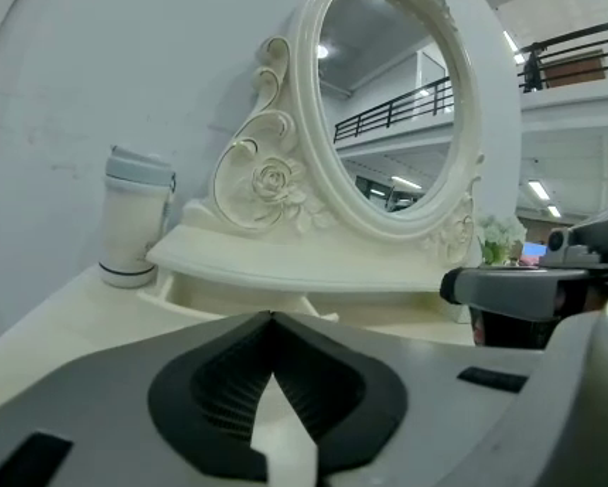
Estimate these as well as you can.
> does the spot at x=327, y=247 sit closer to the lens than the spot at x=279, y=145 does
No.
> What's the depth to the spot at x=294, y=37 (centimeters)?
Around 24.4 centimetres.
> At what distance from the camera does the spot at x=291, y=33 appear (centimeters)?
Roughly 24.6 centimetres.
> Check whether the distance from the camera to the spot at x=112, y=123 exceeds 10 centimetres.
Yes.
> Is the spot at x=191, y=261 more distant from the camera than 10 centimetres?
Yes.
